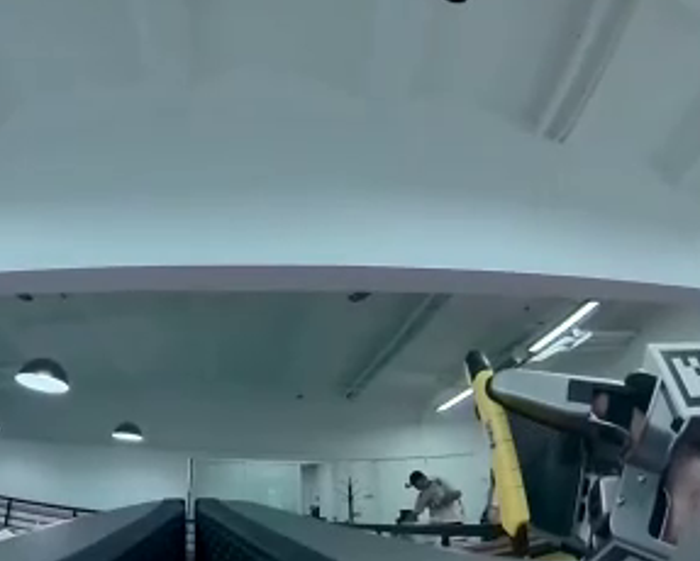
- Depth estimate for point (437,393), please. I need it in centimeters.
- about 813.0 cm
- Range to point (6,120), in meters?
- about 1.902 m
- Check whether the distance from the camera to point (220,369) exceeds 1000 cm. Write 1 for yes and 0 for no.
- 0
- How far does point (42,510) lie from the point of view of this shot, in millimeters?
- about 4789 mm
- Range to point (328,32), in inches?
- about 94.0 in
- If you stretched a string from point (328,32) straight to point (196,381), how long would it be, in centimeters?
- about 600.3 cm
